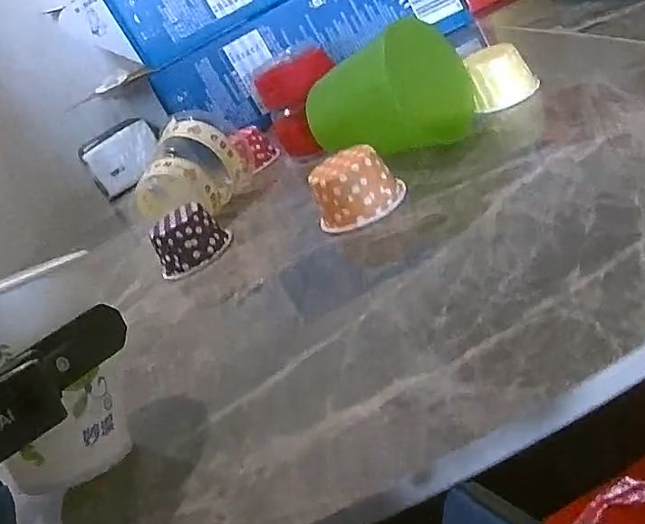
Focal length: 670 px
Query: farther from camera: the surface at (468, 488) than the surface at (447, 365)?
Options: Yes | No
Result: No
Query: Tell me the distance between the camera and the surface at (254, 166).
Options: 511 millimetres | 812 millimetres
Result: 511 millimetres
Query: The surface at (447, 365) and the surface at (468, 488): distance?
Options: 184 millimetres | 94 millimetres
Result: 94 millimetres
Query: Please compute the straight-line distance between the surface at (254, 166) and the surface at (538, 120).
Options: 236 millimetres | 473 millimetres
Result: 236 millimetres
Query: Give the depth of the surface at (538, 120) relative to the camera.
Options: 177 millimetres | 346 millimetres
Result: 346 millimetres
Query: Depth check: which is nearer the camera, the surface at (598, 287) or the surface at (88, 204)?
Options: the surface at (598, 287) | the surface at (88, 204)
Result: the surface at (598, 287)
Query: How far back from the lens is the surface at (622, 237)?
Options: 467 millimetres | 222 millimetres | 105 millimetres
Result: 222 millimetres
